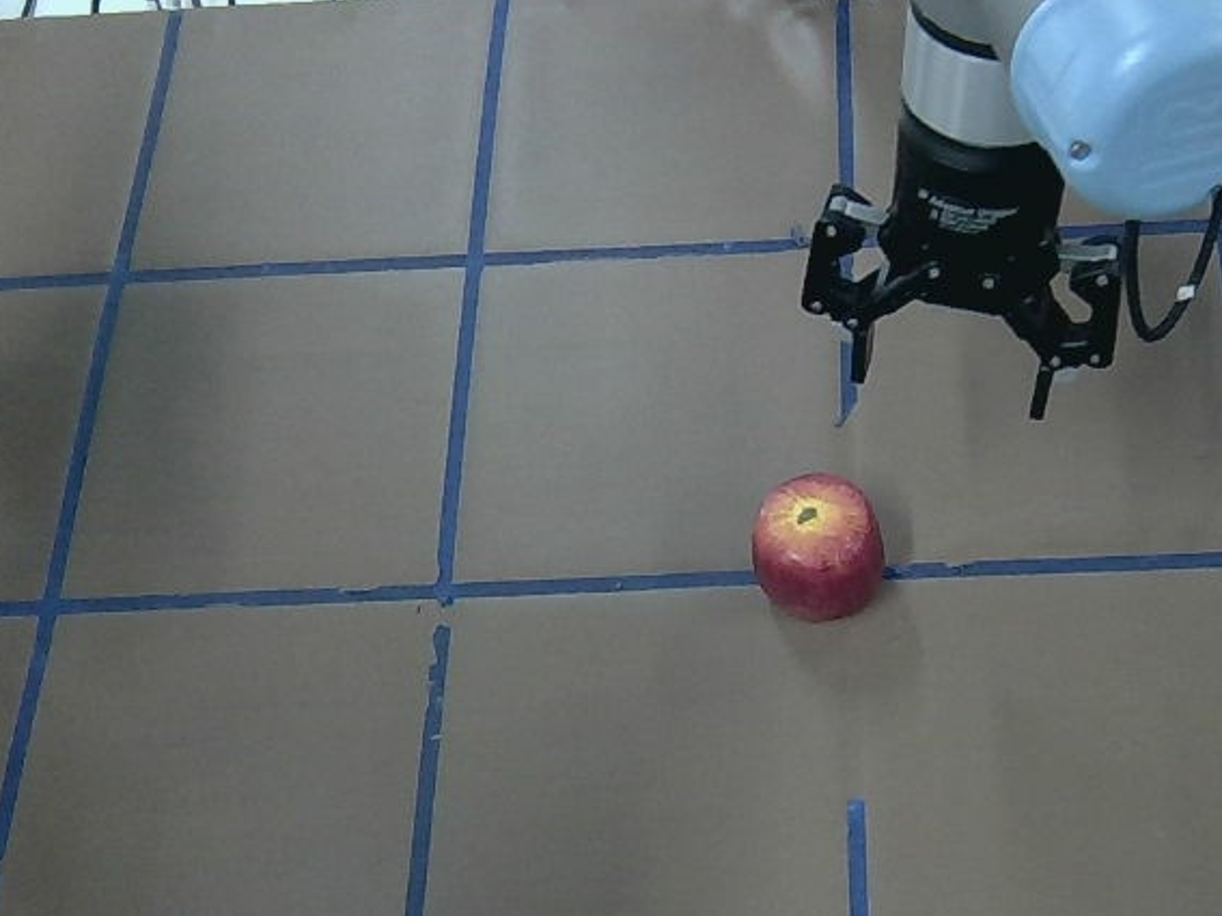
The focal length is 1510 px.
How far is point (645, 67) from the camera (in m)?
1.051
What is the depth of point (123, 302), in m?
0.995
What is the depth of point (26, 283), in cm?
100.4
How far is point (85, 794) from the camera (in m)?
0.857
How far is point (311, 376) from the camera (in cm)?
96.4
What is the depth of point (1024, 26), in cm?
47.0
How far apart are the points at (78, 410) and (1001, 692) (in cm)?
61.0
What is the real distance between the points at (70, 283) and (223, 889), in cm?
44.3
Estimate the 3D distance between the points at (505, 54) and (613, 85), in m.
0.085
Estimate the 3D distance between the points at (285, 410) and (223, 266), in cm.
12.7
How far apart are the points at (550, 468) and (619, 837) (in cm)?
24.0
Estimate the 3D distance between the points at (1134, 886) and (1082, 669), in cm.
12.5
